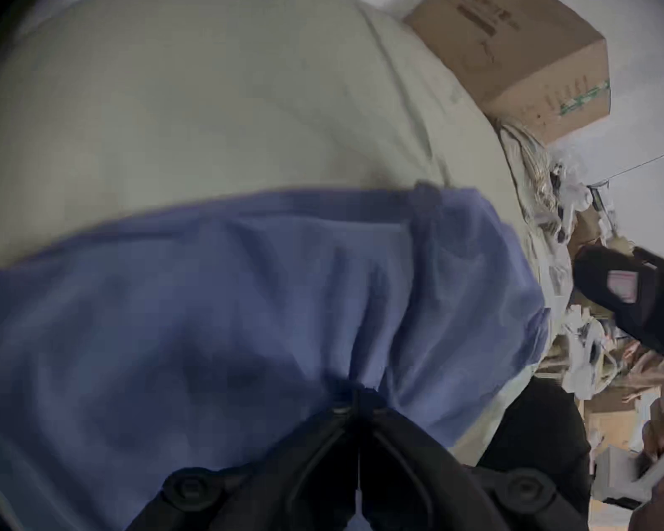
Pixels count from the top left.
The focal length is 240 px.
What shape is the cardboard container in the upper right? Box-shaped, with flat sides
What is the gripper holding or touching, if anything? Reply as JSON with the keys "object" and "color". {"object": "cloth", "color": "bluish-purple"}
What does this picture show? A black gripper reaches toward a bluish-purple cloth lying on a pale, cushion-like surface, with a cardboard box and assorted clutter off to the side.
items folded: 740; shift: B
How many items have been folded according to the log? The log says 740 items have been folded.
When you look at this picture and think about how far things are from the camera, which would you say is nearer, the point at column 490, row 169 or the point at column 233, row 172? The point at column 233, row 172
